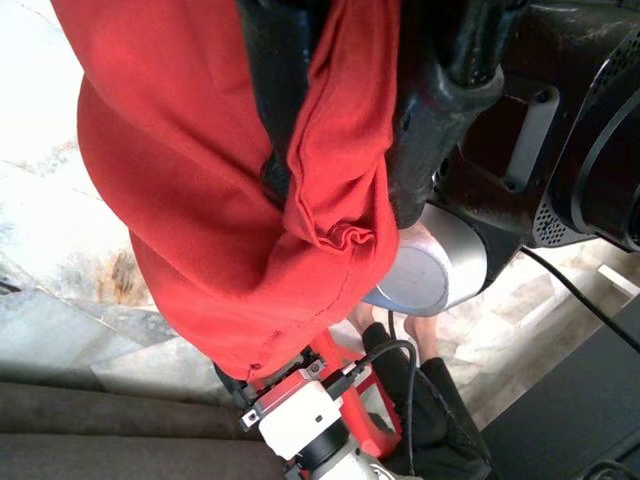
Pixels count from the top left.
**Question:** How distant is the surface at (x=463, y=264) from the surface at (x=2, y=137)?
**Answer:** about 0.848 m

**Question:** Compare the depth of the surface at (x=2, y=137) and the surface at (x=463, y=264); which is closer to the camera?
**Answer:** the surface at (x=463, y=264)

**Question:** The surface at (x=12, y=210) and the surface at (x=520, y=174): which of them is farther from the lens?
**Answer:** the surface at (x=12, y=210)

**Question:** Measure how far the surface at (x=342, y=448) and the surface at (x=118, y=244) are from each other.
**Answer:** about 0.791 m

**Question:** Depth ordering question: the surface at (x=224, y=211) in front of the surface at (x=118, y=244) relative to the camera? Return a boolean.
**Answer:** true

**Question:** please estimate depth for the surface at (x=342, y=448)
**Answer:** about 0.294 m

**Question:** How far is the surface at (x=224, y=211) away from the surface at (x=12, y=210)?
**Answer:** about 0.920 m

